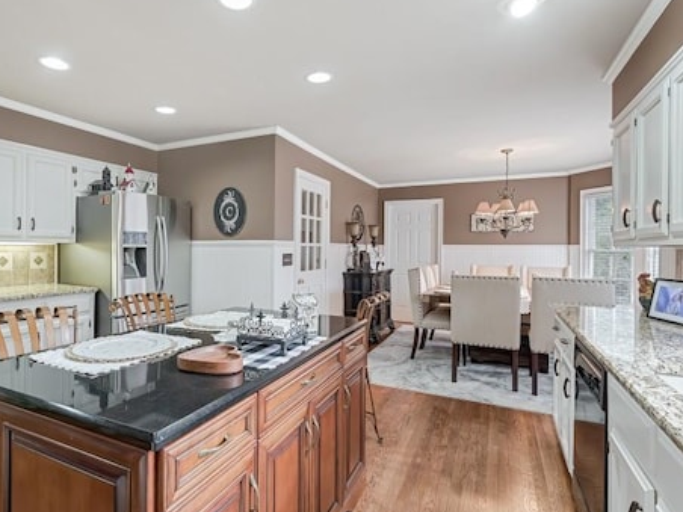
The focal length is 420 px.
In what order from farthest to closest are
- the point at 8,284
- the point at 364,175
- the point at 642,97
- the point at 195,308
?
the point at 364,175 > the point at 195,308 > the point at 8,284 > the point at 642,97

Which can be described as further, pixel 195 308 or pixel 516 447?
pixel 195 308

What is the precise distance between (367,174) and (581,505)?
5267 millimetres

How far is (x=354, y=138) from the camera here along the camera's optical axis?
459 centimetres

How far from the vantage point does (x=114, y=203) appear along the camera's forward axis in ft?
11.3

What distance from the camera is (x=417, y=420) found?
335 centimetres

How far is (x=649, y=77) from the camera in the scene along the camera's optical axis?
2.41m

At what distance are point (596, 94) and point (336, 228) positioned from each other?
3.20m

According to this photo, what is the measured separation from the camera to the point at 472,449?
2.94m

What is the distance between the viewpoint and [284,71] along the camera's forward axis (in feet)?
9.27

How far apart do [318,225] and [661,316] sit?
11.4ft

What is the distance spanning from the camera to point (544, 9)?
2258mm

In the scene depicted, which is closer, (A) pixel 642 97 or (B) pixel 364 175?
(A) pixel 642 97

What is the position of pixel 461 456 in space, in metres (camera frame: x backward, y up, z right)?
(-2.83, -1.29, 0.74)

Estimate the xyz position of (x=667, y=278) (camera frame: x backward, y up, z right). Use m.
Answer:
(-2.65, -0.13, 1.81)

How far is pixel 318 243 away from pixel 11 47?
348 centimetres

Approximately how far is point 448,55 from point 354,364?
1953 millimetres

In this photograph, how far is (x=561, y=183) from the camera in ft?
22.7

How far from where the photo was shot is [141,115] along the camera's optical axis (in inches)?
141

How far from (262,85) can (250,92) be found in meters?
0.18

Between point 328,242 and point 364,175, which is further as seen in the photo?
point 364,175

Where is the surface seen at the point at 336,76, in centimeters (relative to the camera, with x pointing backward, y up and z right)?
(-294, 125, -6)

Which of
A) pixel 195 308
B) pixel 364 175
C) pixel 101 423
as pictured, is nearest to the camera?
pixel 101 423
